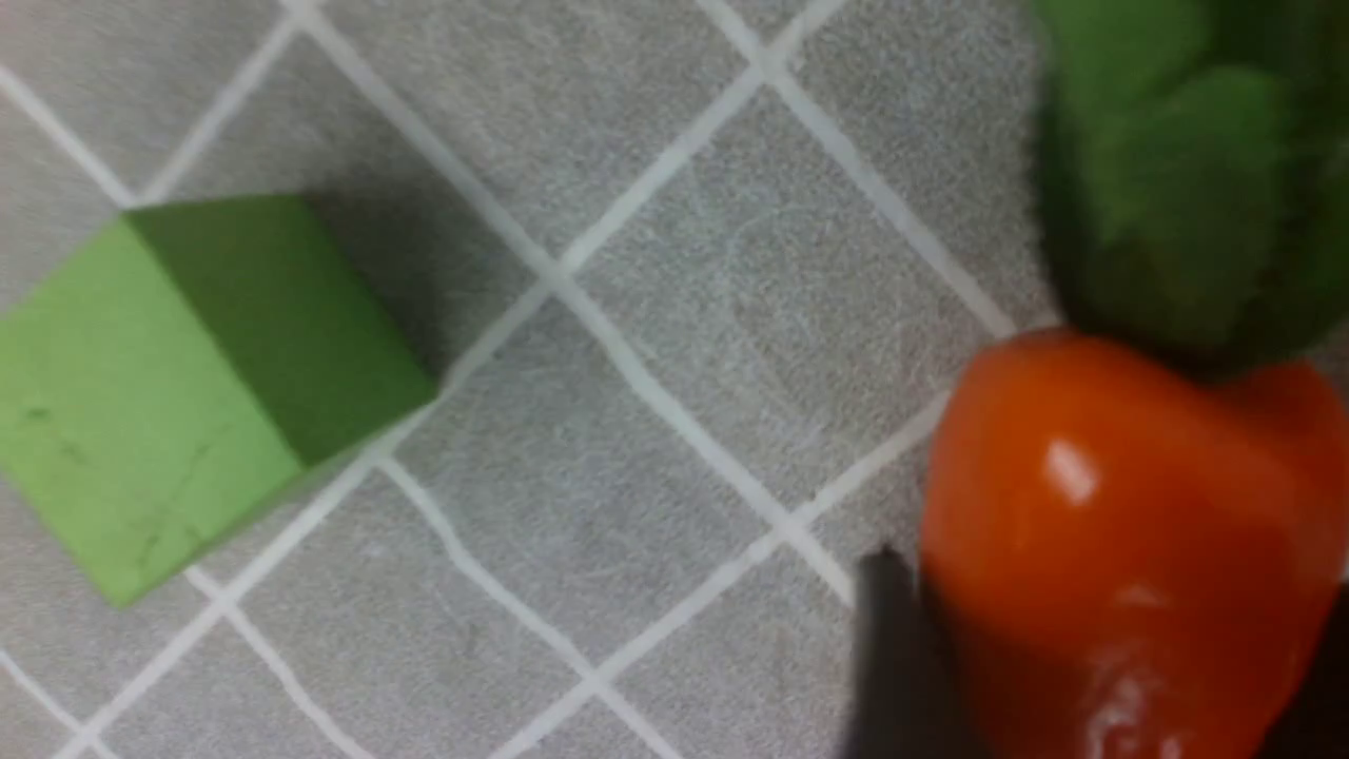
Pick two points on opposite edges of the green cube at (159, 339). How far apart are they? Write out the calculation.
Real size ≈ 3.4 cm
Endpoints: (91, 239), (272, 504)
Size in pixels = √((272 − 91)² + (504 − 239)²) = 321 px
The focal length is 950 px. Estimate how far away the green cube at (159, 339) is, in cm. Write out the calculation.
Depth = focal length × real size / size in pixels = 950 × 3.4 / 321 = 10.1 cm
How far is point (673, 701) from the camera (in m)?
0.149
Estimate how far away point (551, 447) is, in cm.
14.2
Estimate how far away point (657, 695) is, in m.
0.150
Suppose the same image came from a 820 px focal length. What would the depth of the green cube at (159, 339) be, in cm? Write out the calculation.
Depth = focal length × real size / size in pixels = 820 × 3.4 / 321 = 8.7 cm
